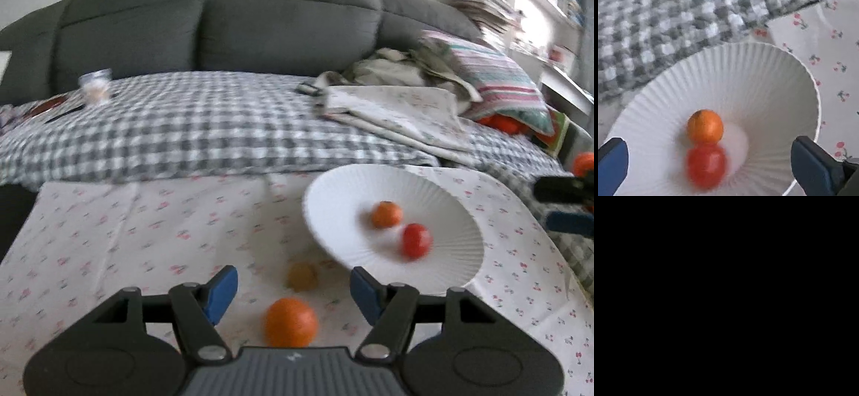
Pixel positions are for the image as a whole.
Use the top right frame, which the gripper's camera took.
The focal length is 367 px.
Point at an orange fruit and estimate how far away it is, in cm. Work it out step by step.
Location: (705, 127)
Endpoints: (685, 127), (723, 127)
Apparent size = 723 - 685 = 38 px
Actual size: about 3.5 cm
Depth = focal length * actual size / apparent size = 367 * 3.5 / 38 = 33.8 cm
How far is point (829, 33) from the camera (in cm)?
35.4
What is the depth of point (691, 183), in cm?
30.7
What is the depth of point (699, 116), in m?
0.330
